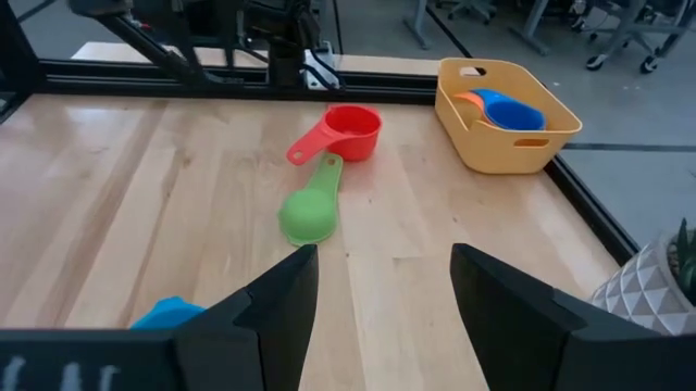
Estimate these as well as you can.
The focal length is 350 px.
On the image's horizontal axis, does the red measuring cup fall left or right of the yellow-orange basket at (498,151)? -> Left.
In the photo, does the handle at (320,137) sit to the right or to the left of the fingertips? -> Left.
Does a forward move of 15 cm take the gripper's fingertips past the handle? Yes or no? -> No.
